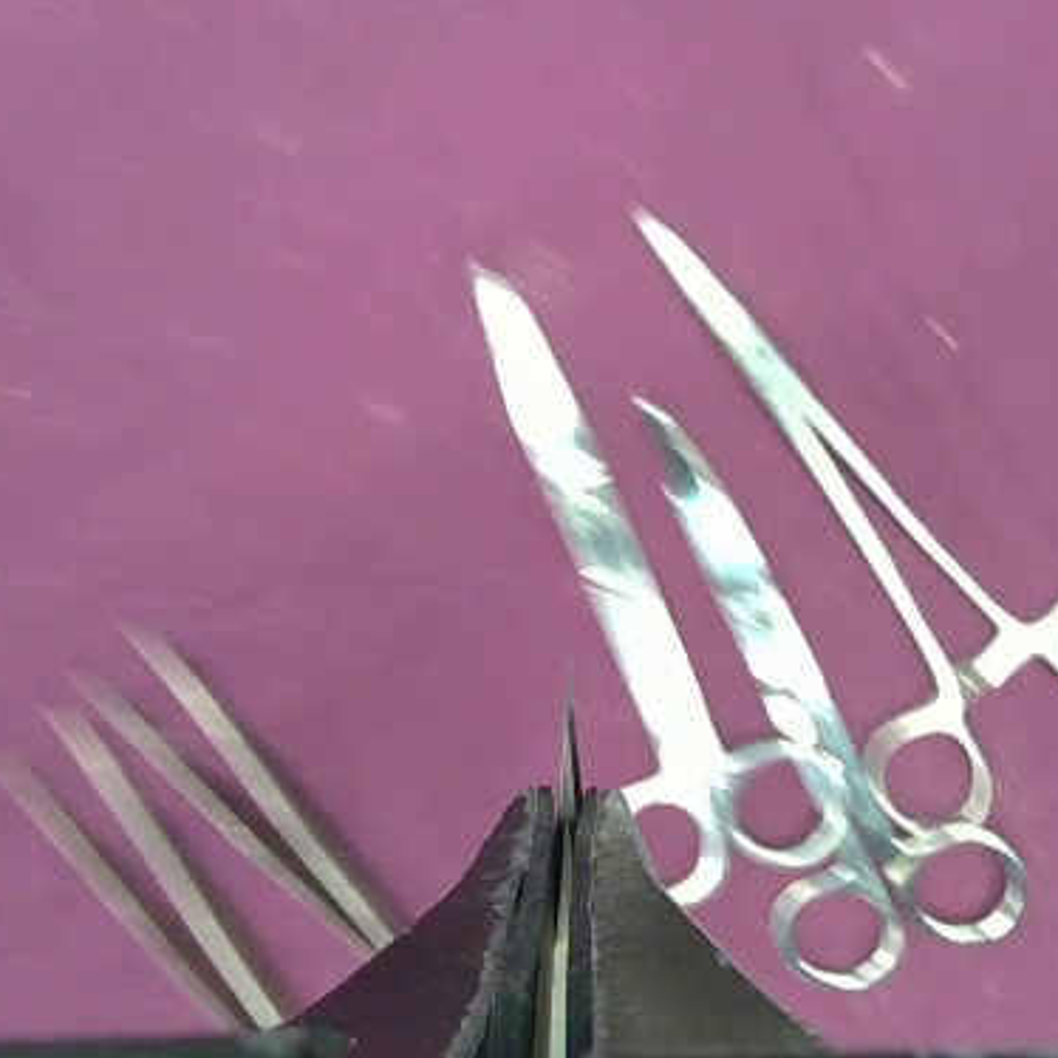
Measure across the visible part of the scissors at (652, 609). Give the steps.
Actual size ≈ 13.1 cm
Endpoints: (508, 282), (765, 865)
Size in pixels = √((765 − 508)² + (865 − 282)²) = 637 px
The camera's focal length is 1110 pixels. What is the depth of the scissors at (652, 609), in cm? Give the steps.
Distance = focal length × actual size ÷ size in pixels = 1110 × 13.1 ÷ 637 = 22.8 cm
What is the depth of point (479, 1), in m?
0.195
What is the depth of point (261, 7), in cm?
19.4
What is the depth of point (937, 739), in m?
0.233
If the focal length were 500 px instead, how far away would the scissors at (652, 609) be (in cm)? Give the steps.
Distance = focal length × actual size ÷ size in pixels = 500 × 13.1 ÷ 637 = 10.3 cm
